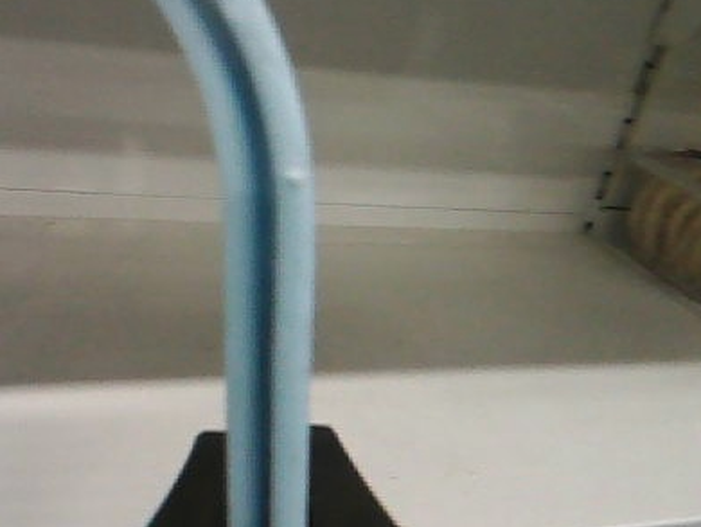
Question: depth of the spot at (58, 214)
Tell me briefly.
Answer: Around 22.8 inches.

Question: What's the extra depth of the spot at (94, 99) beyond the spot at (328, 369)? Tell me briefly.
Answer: My estimate is 4.1 inches.

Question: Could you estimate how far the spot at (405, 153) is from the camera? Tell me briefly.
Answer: 27.9 inches or so.

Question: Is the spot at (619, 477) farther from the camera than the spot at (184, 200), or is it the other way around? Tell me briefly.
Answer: The spot at (184, 200), by depth.

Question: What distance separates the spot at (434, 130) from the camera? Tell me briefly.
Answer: The spot at (434, 130) sits about 27.8 inches away.

